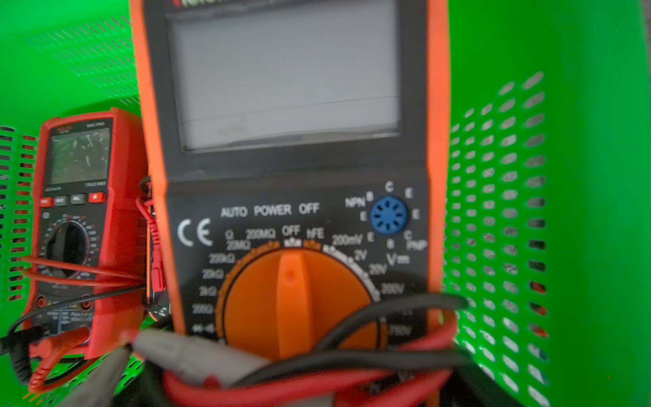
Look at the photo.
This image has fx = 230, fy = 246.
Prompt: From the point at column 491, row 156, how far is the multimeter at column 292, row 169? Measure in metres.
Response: 0.116 m

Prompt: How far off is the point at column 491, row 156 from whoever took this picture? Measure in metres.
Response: 0.120 m

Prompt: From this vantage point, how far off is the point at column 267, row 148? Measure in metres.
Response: 0.063 m

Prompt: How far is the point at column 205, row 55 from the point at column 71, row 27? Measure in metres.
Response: 0.164 m

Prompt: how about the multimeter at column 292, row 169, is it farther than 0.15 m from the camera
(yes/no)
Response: no

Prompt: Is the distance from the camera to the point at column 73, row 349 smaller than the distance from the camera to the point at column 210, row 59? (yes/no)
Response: no

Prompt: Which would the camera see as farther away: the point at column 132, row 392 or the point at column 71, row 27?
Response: the point at column 71, row 27

